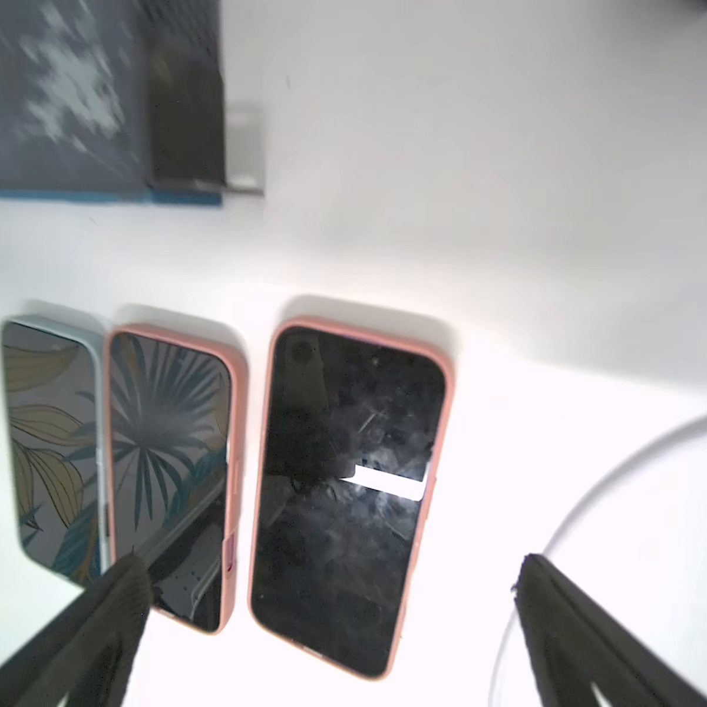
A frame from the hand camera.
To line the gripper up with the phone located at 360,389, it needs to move one centimetre right.
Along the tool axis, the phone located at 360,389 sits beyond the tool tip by seven centimetres.
